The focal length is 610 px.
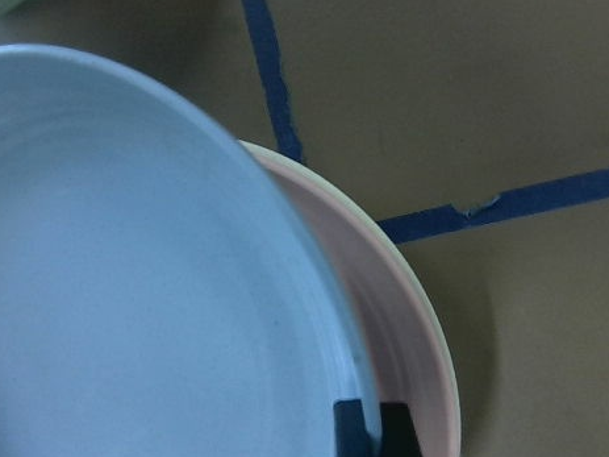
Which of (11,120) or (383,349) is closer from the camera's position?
(11,120)

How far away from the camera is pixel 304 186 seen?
204mm

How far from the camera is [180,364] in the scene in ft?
0.62

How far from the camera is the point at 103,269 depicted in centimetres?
19.5

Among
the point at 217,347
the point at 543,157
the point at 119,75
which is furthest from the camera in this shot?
the point at 543,157

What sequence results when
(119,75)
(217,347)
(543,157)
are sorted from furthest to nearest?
(543,157)
(217,347)
(119,75)

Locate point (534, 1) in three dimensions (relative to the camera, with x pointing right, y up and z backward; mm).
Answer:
(78, 77, -202)

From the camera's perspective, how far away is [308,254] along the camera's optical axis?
16.1 centimetres

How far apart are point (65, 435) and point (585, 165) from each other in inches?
7.81

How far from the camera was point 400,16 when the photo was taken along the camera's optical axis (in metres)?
0.22

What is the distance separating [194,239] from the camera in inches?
7.14

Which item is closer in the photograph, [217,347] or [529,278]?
[217,347]

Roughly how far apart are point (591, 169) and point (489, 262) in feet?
0.15

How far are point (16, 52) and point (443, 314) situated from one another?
0.16 m

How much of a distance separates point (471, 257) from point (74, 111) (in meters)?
0.14

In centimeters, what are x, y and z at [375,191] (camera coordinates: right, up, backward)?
(2.6, 1.4, -22.5)

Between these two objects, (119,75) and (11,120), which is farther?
(11,120)

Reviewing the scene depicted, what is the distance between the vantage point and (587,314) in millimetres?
208

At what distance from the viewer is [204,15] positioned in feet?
0.78

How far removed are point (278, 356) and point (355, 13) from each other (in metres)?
0.13

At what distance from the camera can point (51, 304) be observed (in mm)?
203

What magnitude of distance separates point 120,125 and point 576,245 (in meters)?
0.15

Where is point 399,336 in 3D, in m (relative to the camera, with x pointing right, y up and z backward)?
(0.034, -0.038, -0.216)
